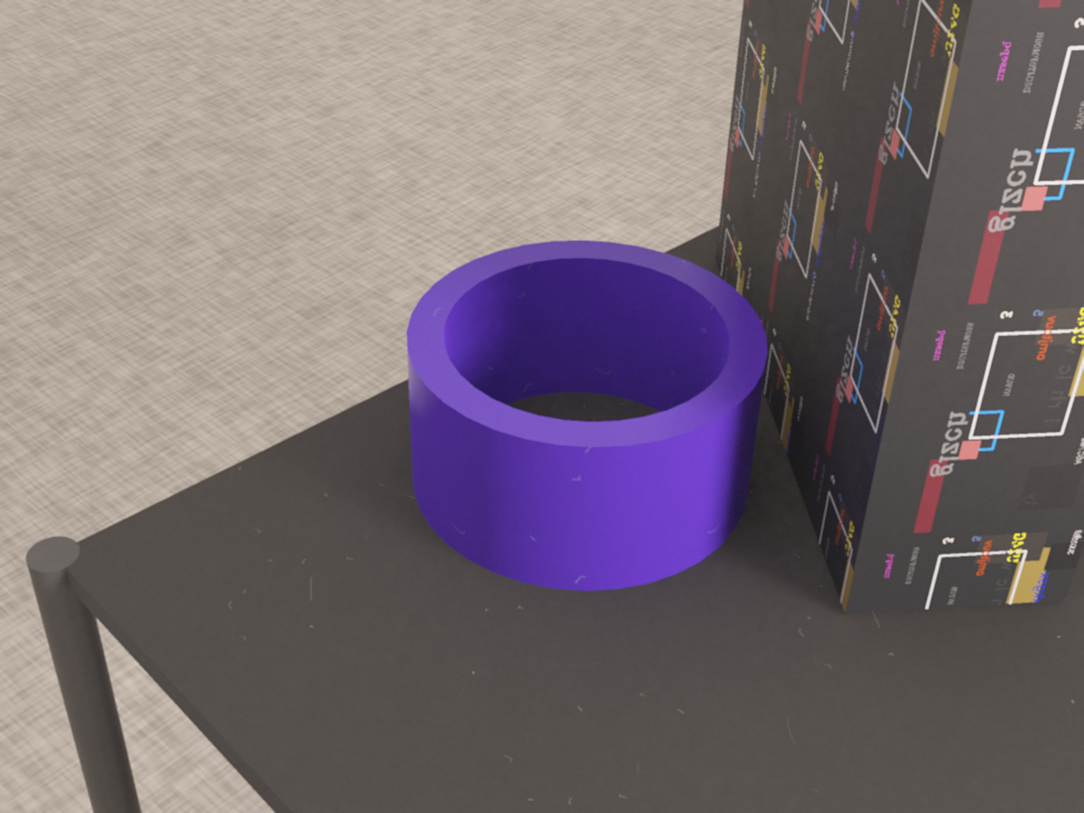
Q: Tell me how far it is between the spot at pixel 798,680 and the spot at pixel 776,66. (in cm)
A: The distance is about 17.4 cm.
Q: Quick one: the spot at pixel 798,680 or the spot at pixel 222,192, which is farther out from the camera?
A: It would be the spot at pixel 222,192.
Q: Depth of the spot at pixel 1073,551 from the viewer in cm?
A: Depth: 36.8 cm.
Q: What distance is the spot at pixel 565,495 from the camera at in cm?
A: The spot at pixel 565,495 sits about 36.0 cm away.
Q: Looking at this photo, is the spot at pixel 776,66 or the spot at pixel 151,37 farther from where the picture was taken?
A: The spot at pixel 151,37 sits farther back.
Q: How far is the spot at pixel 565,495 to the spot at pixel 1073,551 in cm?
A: Estimated: 12.9 cm.
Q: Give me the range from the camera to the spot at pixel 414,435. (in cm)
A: The spot at pixel 414,435 sits about 39.2 cm away.
